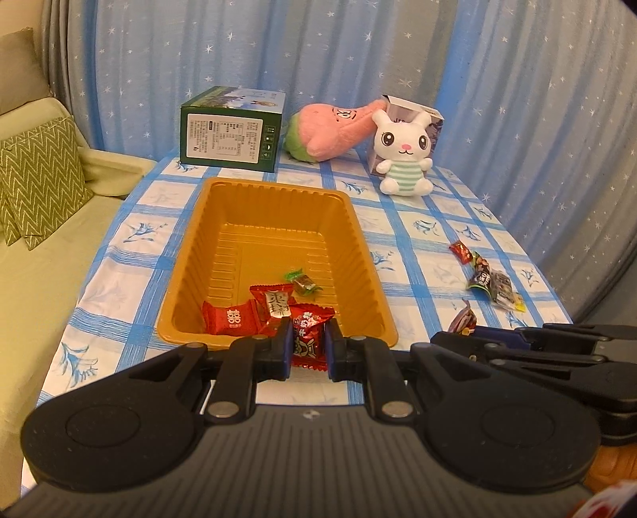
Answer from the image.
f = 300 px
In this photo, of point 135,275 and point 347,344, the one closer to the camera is point 347,344.
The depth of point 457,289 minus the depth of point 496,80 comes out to -22 cm.
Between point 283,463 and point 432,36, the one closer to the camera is point 283,463.
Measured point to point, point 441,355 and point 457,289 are 39 cm apart.
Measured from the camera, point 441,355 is 8 cm away.
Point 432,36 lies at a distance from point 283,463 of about 89 cm.
